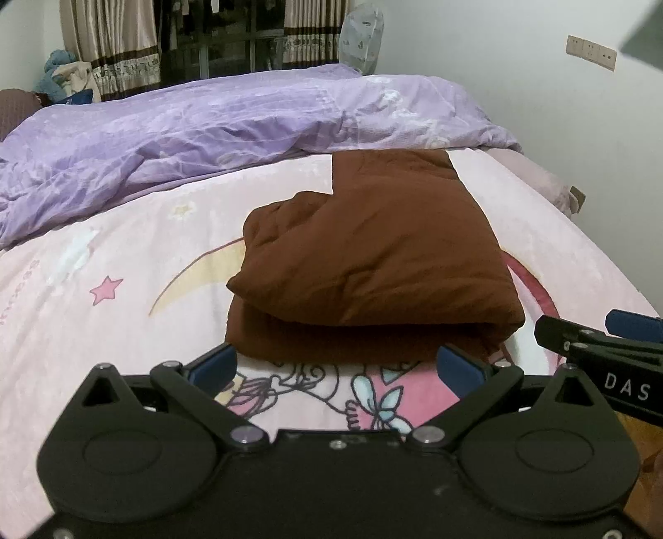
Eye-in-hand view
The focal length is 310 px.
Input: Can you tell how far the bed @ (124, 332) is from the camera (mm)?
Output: 291
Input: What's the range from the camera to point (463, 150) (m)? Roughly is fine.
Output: 0.71
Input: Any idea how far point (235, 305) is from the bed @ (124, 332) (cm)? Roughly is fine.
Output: 15
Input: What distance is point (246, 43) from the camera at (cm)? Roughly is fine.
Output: 271
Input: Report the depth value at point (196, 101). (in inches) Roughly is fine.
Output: 28
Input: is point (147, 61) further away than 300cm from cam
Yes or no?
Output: No
